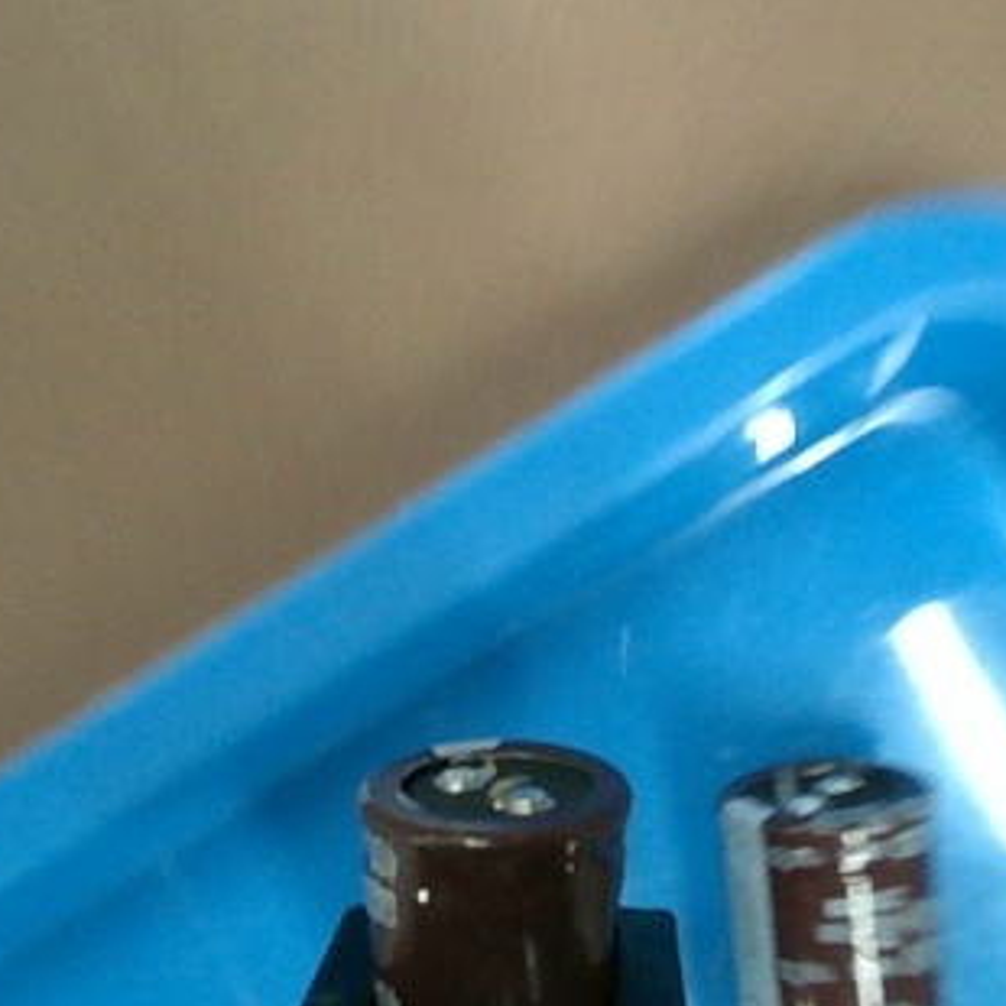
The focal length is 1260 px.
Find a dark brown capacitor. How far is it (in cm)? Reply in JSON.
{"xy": [491, 929], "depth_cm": 12.9}
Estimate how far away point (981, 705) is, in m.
0.19
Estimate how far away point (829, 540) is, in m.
0.19
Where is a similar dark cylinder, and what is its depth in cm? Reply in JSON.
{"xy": [835, 929], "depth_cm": 16.5}
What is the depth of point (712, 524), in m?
0.19
